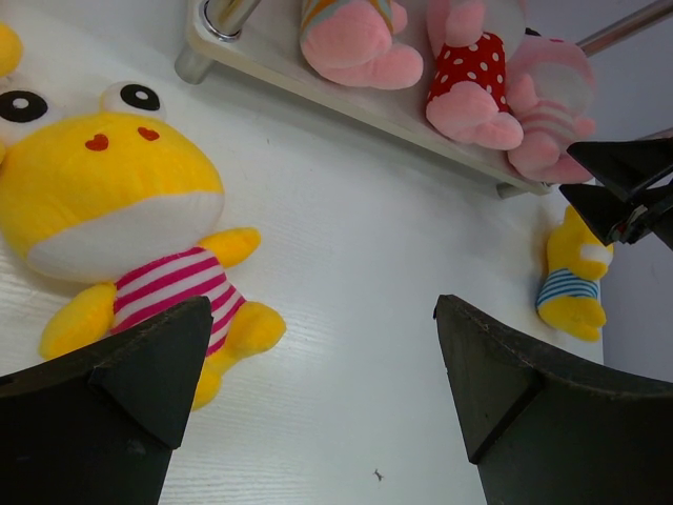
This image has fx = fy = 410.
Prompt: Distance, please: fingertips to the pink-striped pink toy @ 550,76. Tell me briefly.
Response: My estimate: 0.45 m.

